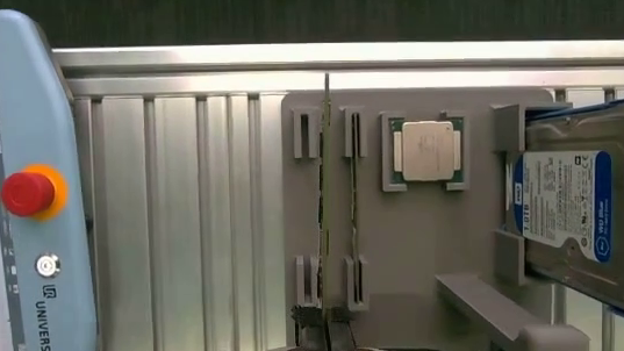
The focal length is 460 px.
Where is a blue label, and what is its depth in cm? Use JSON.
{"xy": [602, 170], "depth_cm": 23.6}
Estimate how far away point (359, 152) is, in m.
0.322
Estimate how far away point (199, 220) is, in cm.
35.1
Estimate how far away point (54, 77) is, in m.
0.306
